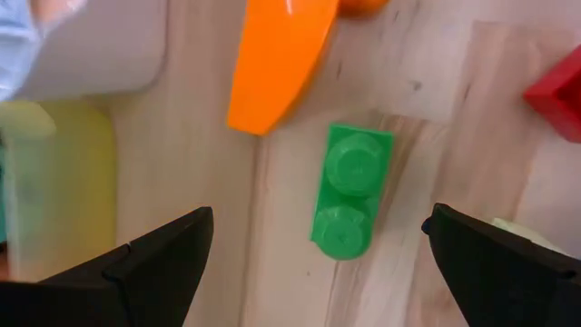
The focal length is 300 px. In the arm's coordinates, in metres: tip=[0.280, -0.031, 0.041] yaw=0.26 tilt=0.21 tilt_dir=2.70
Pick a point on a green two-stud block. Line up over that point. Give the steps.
Green two-stud block: pixel (350, 192)
Where the gripper would land: (325, 194)
Offset right in the image ~ 0.011 m
Offset up in the image ~ 0.004 m
Image right, in the arm's axes = (cos(yaw), sin(yaw)) = (cos(0.26), sin(0.26)) = (0.966, 0.257)
Image up, in the arm's axes = (-sin(yaw), cos(yaw)) = (-0.257, 0.966)
Move = offset right * image right + offset up * image up = 0.011 * (0.966, 0.257) + 0.004 * (-0.257, 0.966) = (0.010, 0.007) m
New position = tip + move = (0.280, -0.031) + (0.010, 0.007) = (0.290, -0.024) m
Length of the move = sqrt(0.010**2 + 0.007**2) = 0.012 m
Lined up already (within 0.02 m)? 0.012 < 0.02, so yes
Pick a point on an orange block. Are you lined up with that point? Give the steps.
Orange block: pixel (271, 63)
Where the gripper would land: (325, 194)
Offset right in the image ~ -0.024 m
Offset up in the image ~ 0.059 m
Image right, in the arm's axes = (cos(yaw), sin(yaw)) = (cos(0.26), sin(0.26)) = (0.966, 0.257)
Image up, in the arm's axes = (-sin(yaw), cos(yaw)) = (-0.257, 0.966)
Move = offset right * image right + offset up * image up = -0.024 * (0.966, 0.257) + 0.059 * (-0.257, 0.966) = (-0.038, 0.051) m
New position = tip + move = (0.280, -0.031) + (-0.038, 0.051) = (0.242, 0.020) m
Length of the move = sqrt((-0.038)**2 + 0.051**2) = 0.064 m
Lined up (within 0.02 m)? 0.064 >= 0.02, so no
